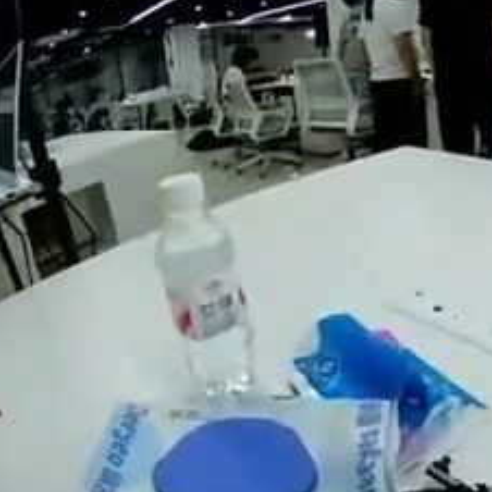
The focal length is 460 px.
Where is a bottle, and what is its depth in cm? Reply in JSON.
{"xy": [205, 299], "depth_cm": 32.6}
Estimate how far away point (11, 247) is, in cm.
165.3
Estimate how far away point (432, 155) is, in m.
1.057
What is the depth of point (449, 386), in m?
0.324
